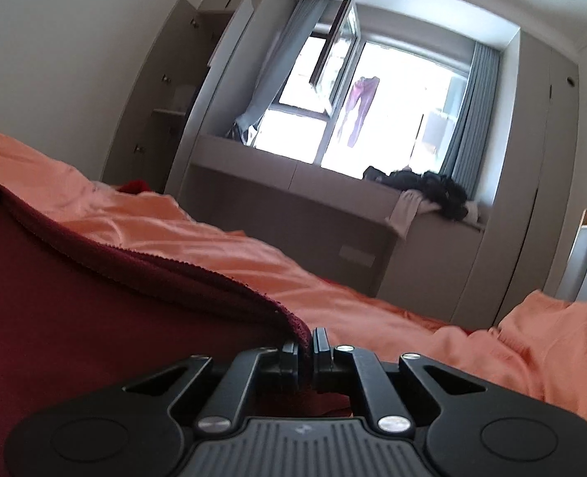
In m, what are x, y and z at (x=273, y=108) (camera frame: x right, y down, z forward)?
(-0.169, -1.077, 2.389)

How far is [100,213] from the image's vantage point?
529 mm

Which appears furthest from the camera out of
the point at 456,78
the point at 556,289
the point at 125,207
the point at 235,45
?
the point at 456,78

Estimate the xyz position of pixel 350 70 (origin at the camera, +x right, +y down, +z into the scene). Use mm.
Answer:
(450, -1398, 2230)

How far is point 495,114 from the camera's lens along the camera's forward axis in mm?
1715

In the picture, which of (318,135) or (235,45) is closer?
(235,45)

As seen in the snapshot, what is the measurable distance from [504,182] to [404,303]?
923mm

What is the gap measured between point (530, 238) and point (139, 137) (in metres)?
2.66

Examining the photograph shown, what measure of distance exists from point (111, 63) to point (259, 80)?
1155 millimetres

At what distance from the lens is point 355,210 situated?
1.64 metres

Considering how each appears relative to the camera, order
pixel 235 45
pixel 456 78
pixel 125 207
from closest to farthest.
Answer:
pixel 125 207 → pixel 235 45 → pixel 456 78

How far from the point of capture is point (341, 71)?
2216mm

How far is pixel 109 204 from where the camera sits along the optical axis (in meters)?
0.64

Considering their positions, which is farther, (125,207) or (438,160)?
(438,160)

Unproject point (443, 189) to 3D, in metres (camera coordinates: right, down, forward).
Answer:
(0.816, -0.281, 1.524)

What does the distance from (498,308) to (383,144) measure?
1.55m

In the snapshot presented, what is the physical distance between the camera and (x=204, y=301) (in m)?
0.13

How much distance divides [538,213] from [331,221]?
1414mm

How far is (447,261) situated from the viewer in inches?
59.70

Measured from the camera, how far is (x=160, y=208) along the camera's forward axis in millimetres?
656

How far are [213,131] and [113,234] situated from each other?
170.8cm

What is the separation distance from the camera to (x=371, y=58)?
2.35m

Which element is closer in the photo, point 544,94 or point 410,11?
point 544,94
